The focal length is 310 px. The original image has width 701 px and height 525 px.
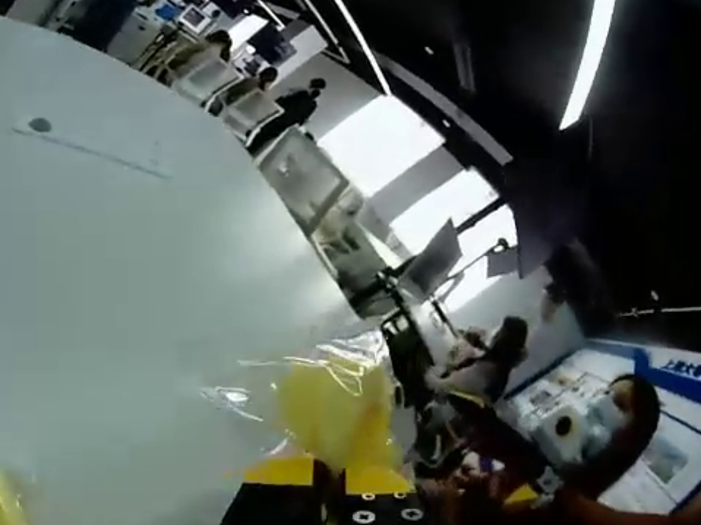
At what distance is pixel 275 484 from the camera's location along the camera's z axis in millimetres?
78

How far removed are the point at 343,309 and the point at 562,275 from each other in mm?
3787

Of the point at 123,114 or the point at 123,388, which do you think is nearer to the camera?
the point at 123,388

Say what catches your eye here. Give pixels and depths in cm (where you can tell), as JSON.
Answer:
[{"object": "small cable port", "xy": [41, 126]}, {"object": "pale yellow silicone block", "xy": [335, 413], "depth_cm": 10.9}, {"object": "white table", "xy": [69, 281], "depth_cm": 17.0}]

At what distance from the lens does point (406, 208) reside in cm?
439.0

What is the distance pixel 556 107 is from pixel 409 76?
229.4 centimetres

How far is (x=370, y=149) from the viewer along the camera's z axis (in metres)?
4.606

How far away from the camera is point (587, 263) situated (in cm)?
272.0

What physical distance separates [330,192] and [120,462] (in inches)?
55.69

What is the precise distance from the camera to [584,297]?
3.004m

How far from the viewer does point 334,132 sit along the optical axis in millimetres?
4766

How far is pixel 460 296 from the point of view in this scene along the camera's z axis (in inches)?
148.27

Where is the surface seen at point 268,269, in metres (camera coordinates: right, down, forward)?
(-0.135, 0.011, 0.500)

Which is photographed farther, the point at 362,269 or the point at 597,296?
the point at 597,296

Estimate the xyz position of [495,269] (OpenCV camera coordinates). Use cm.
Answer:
(82.9, 2.0, 163.9)

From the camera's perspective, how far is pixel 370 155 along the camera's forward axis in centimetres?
460.4

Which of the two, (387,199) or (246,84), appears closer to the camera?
(246,84)

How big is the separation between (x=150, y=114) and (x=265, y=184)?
1.289 feet
